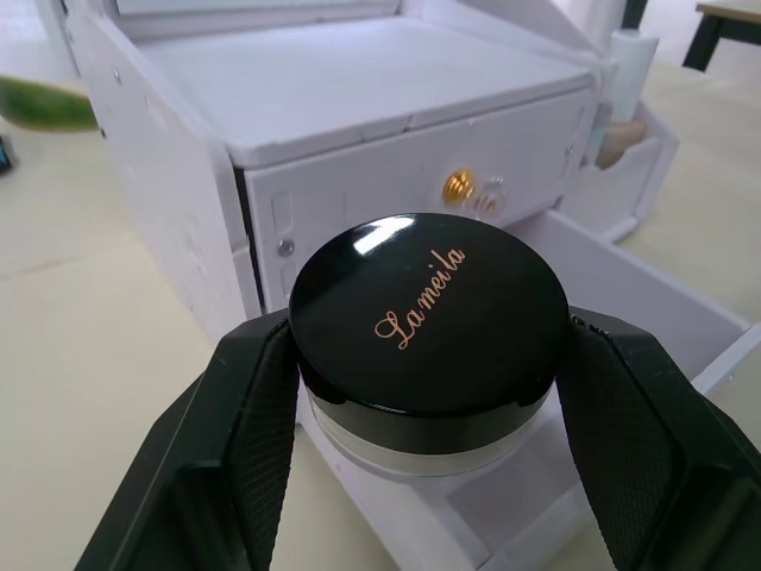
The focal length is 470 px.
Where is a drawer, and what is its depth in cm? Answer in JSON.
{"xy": [304, 201], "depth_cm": 13.2}
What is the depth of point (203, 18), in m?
0.245
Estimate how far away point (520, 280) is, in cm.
8.7
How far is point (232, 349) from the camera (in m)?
0.073
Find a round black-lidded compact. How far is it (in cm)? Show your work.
Location: (429, 318)
Opposite edges: (302, 372), (569, 311)
Apparent size = sqrt((569 - 302)^2 + (372 - 311)^2) = 274 px
Actual size: about 4.8 cm
Distance from the camera = focal length * actual size / apparent size = 470 * 4.8 / 274 = 8.2 cm
